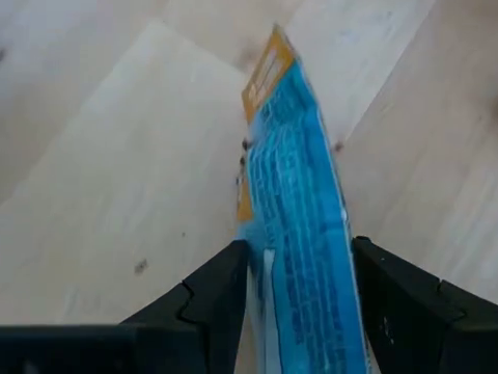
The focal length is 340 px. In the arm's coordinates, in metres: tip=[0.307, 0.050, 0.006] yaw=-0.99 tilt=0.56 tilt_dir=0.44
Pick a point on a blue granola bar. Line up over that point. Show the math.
Blue granola bar: at (294, 209)
Where the gripper would land: (296, 248)
Gap right in the image ≈ -0.003 m
Gap up in the image ≈ 0.009 m
Image right, in the arm's axes = (cos(yaw), sin(yaw)) = (cos(-0.99), sin(-0.99)) = (0.549, -0.836)
Image up, in the arm's axes = (-sin(yaw), cos(yaw)) = (0.836, 0.549)
Move = gap right × image right + gap up × image up = -0.003 × (0.549, -0.836) + 0.009 × (0.836, 0.549) = (0.006, 0.007) m
Goal = tip + move = (0.307, 0.050) + (0.006, 0.007) = (0.313, 0.057) m
Length of the move = √(0.006² + 0.007²) = 0.009 m
Already lined up (within 0.02 m)? 0.009 < 0.02, so yes
